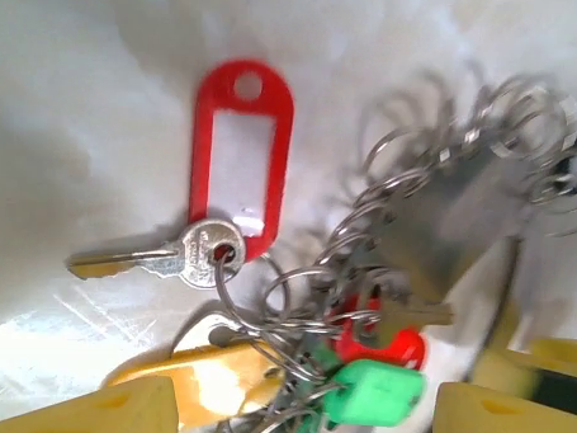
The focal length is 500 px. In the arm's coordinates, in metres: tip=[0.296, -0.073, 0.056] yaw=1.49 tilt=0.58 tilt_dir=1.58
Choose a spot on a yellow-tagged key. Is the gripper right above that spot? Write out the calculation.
Yellow-tagged key: pixel (218, 382)
Spot straight below the gripper: (209, 295)
Gap right in the picture ≈ -0.001 m
Gap up in the picture ≈ -0.025 m
Picture right, in the arm's axes = (cos(yaw), sin(yaw)) = (cos(1.49), sin(1.49)) = (0.081, 0.997)
Picture up, in the arm's axes = (-sin(yaw), cos(yaw)) = (-0.997, 0.081)
Move = gap right * picture right + gap up * picture up = -0.001 * (0.081, 0.997) + (-0.025) * (-0.997, 0.081) = (0.025, -0.003) m
New position = tip + move = (0.296, -0.073) + (0.025, -0.003) = (0.321, -0.076) m
Distance to move = sqrt(0.025^2 + (-0.003)^2) = 0.025 m
Lined up (within 0.02 m)? 0.025 >= 0.02, so no
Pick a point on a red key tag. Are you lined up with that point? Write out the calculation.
Red key tag: pixel (244, 103)
Spot straight below the gripper: (209, 295)
Gap right in the picture ≈ 0.012 m
Gap up in the picture ≈ 0.047 m
Picture right, in the arm's axes = (cos(yaw), sin(yaw)) = (cos(1.49), sin(1.49)) = (0.081, 0.997)
Picture up, in the arm's axes = (-sin(yaw), cos(yaw)) = (-0.997, 0.081)
Move = gap right * picture right + gap up * picture up = 0.012 * (0.081, 0.997) + 0.047 * (-0.997, 0.081) = (-0.046, 0.016) m
New position = tip + move = (0.296, -0.073) + (-0.046, 0.016) = (0.250, -0.057) m
Distance to move = sqrt((-0.046)^2 + 0.016^2) = 0.049 m
Lined up (within 0.02 m)? 0.049 >= 0.02, so no
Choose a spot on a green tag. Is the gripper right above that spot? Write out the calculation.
Green tag: pixel (379, 395)
Spot straight below the gripper: (209, 295)
Gap right in the picture ≈ 0.050 m
Gap up in the picture ≈ -0.047 m
Picture right, in the arm's axes = (cos(yaw), sin(yaw)) = (cos(1.49), sin(1.49)) = (0.081, 0.997)
Picture up, in the arm's axes = (-sin(yaw), cos(yaw)) = (-0.997, 0.081)
Move = gap right * picture right + gap up * picture up = 0.050 * (0.081, 0.997) + (-0.047) * (-0.997, 0.081) = (0.051, 0.046) m
New position = tip + move = (0.296, -0.073) + (0.051, 0.046) = (0.347, -0.027) m
Distance to move = sqrt(0.051^2 + 0.046^2) = 0.069 m
Lined up (within 0.02 m)? 0.069 >= 0.02, so no
